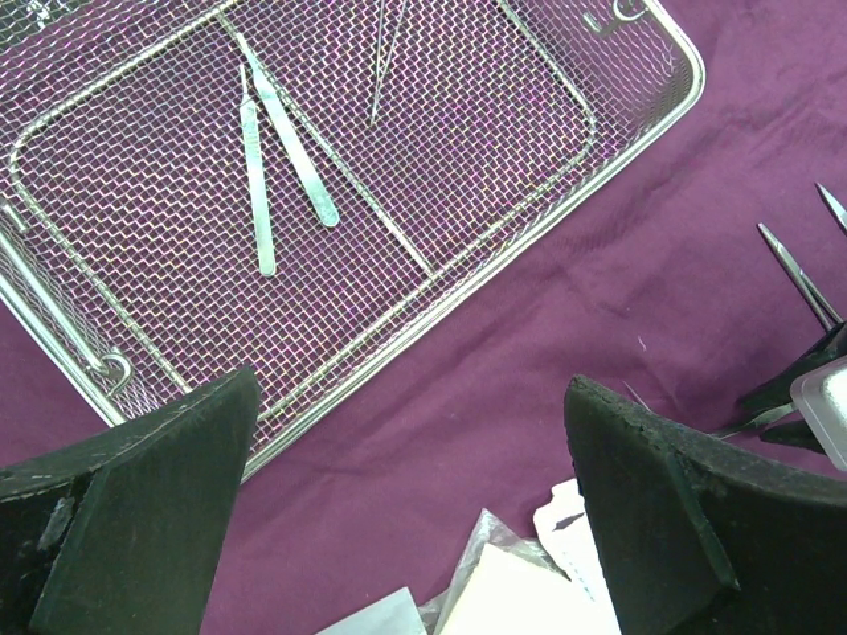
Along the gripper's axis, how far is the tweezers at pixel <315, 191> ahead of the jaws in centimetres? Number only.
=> 17.2
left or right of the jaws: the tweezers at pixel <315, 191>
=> left
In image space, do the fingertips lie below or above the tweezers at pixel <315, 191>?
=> below
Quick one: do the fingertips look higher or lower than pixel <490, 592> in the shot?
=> higher
